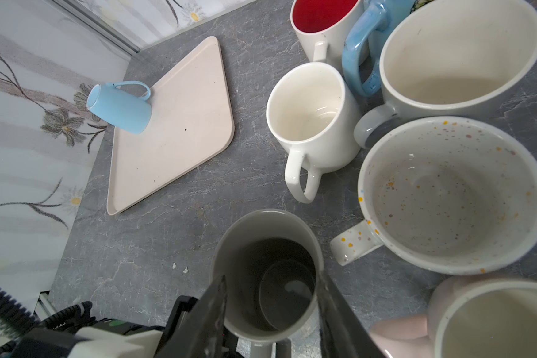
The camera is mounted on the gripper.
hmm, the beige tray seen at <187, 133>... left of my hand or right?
left

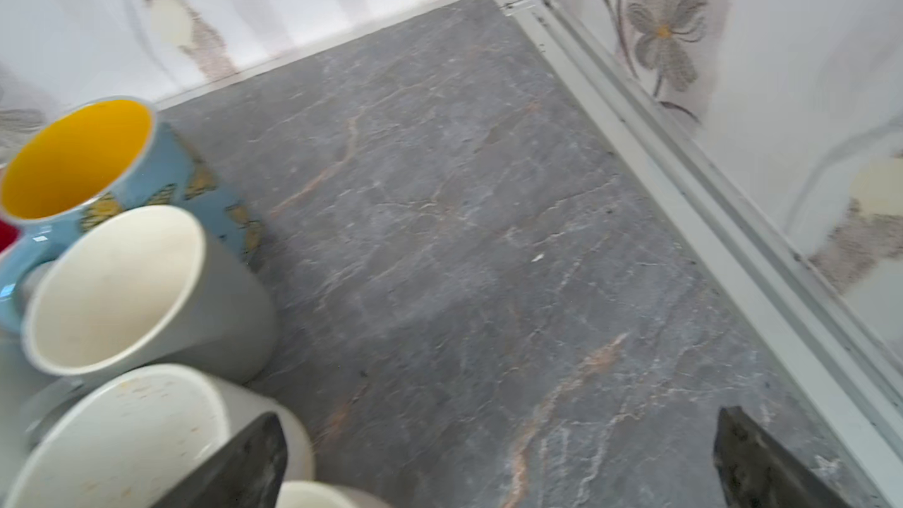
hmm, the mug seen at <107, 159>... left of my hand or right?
left

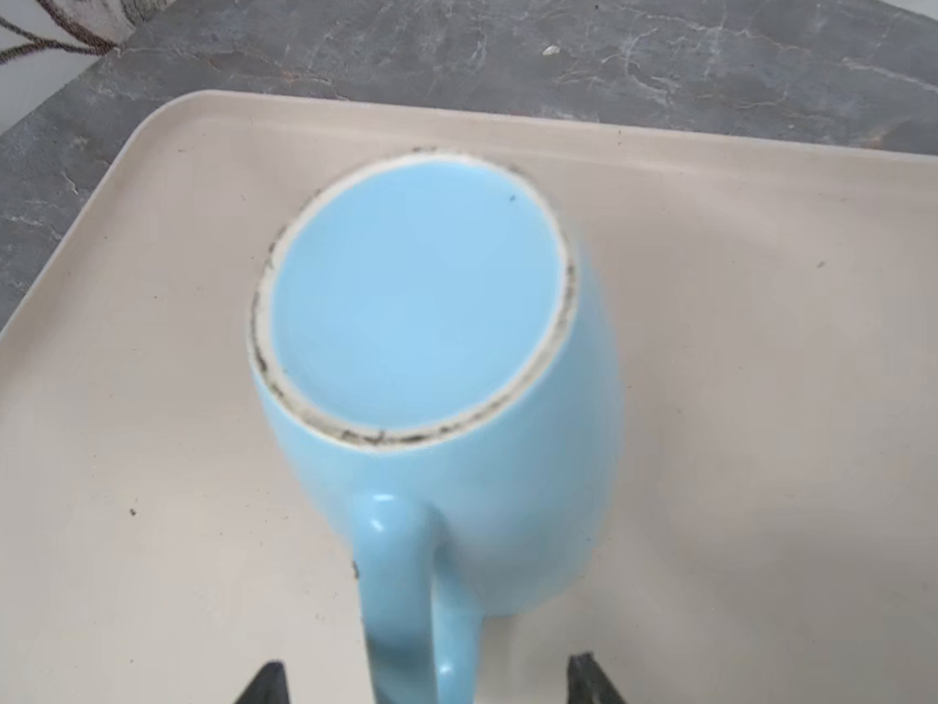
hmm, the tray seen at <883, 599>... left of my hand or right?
right

